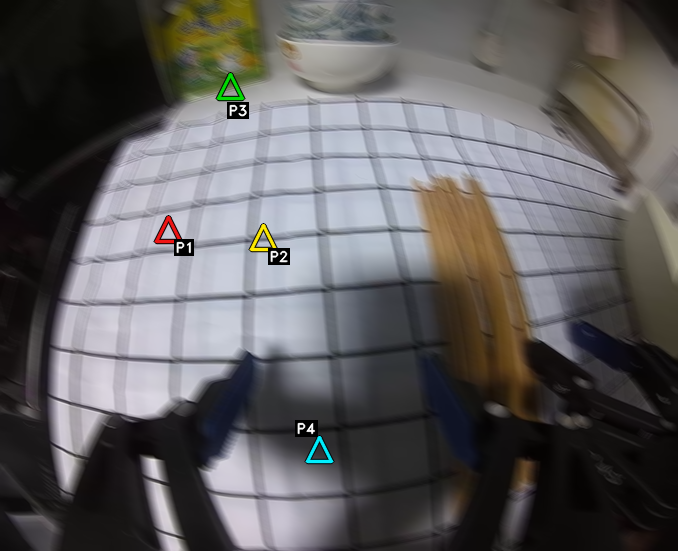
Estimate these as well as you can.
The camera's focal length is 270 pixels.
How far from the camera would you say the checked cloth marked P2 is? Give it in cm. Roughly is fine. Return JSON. {"answer_cm": 17}
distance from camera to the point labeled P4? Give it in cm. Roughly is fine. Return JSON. {"answer_cm": 12}
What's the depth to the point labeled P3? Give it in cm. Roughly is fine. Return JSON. {"answer_cm": 28}
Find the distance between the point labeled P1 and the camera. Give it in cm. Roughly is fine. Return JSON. {"answer_cm": 17}
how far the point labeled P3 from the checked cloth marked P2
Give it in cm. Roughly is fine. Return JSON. {"answer_cm": 29}
